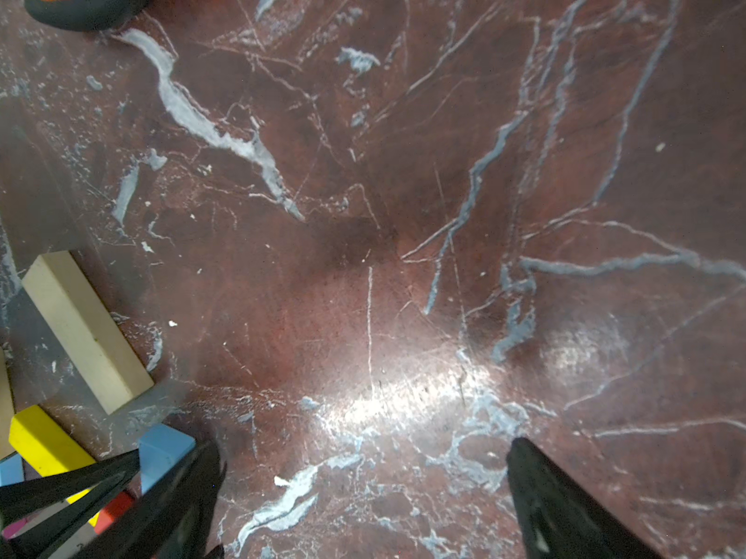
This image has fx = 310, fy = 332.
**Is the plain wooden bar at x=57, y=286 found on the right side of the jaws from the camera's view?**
No.

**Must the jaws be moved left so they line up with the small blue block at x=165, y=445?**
Yes.

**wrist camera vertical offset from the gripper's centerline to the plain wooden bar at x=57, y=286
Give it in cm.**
0.4 centimeters up.

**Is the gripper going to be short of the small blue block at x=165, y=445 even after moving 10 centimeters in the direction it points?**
No.

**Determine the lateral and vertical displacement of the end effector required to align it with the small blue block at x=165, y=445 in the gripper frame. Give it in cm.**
11.5 centimeters left and 7.7 centimeters down.

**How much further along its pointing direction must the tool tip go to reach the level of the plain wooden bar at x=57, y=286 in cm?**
9.0 centimeters.

